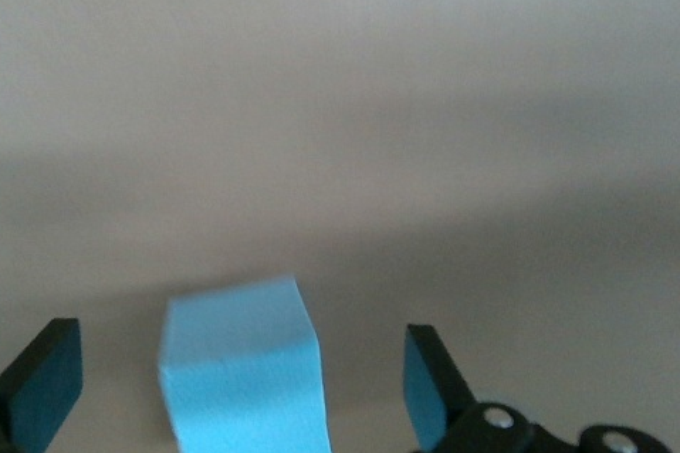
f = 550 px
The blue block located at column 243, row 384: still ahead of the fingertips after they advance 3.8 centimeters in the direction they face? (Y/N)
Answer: N
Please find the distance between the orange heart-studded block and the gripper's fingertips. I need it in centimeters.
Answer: I can't spot any orange heart-studded block.
